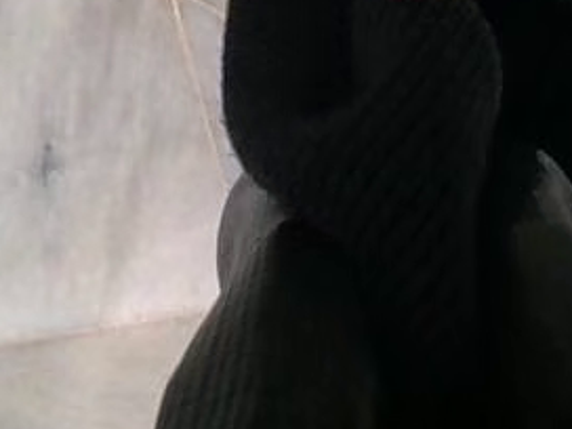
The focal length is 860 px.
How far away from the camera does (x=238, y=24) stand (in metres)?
0.083

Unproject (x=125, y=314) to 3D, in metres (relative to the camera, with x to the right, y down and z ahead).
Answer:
(-0.137, 0.085, 0.754)

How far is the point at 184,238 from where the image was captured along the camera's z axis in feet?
2.366

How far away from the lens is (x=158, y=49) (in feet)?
2.270

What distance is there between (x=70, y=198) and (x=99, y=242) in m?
0.046

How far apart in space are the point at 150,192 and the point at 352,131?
666 millimetres

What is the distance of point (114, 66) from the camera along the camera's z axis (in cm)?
70.8

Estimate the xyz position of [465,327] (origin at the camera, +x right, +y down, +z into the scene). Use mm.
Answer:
(13, 8, 64)

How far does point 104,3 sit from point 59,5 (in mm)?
42

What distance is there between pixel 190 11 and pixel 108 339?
0.962 feet

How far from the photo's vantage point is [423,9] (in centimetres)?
6.9

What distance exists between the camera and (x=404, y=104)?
0.215 feet

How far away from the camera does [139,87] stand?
2.313 feet

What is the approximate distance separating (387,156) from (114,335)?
2.370 ft

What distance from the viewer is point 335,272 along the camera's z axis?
66 mm

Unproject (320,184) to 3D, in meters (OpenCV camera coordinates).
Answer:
(0.003, -0.002, 0.067)

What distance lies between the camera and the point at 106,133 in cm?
72.3
